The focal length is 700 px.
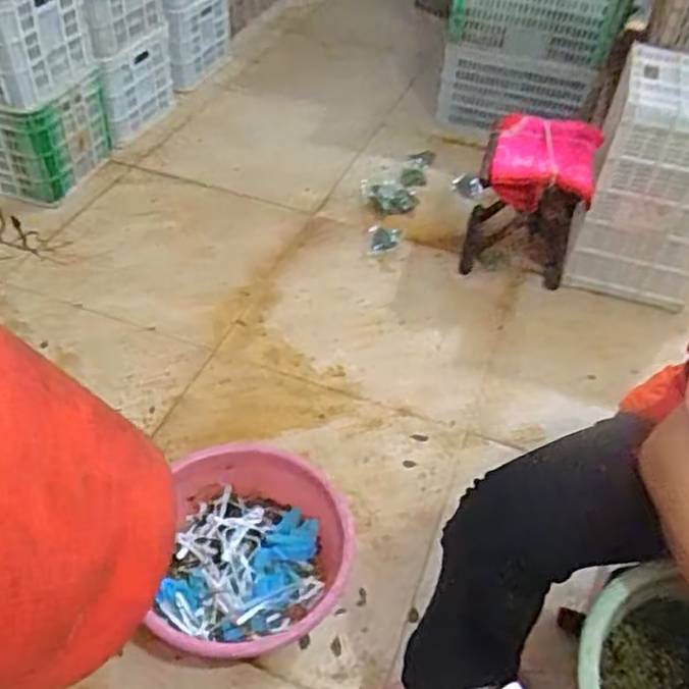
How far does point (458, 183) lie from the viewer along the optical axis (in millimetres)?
2134

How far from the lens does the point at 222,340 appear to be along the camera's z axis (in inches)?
63.22

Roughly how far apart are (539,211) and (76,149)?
4.118 ft

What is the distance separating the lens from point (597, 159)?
1712mm

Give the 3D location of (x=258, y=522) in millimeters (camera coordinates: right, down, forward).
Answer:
(-152, 314, 1239)

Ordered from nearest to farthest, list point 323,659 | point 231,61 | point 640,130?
point 323,659
point 640,130
point 231,61

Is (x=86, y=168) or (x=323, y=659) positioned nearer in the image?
(x=323, y=659)

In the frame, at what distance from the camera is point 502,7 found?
229.8 centimetres

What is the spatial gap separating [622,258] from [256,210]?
1001 millimetres

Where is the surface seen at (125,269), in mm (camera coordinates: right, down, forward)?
(-547, -187, 1755)

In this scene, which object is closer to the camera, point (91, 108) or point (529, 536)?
point (529, 536)

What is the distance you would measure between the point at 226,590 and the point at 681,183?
1.33 metres

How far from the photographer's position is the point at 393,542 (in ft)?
4.20

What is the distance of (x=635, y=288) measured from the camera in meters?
1.77

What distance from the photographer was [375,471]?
4.624 feet

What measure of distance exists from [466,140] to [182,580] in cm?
173.5

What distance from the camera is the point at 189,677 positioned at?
1095 millimetres

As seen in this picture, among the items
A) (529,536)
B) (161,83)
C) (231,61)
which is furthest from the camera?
(231,61)

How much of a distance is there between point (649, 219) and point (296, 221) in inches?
37.06

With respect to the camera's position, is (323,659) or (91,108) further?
(91,108)

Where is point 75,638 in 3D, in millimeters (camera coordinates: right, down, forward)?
(-226, 248, 591)

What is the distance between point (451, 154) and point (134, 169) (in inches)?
39.30

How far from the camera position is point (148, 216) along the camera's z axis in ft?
6.29
